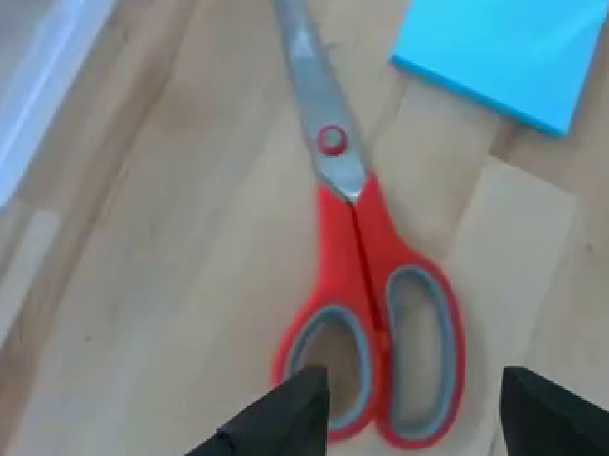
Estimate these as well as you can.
How far away along the pointing direction is the red-handled scissors at (365,254) from the gripper fingertips?
a: 9.2 centimetres
b: 3.1 centimetres
c: 5.3 centimetres
a
Before grasping the red-handled scissors at (365,254), should you move the gripper right?
a: No
b: Yes
a
What's the vertical misalignment between the gripper heading and the red-handled scissors at (365,254), seen in the wrist cam (cm)?
Up 0.4 centimetres.
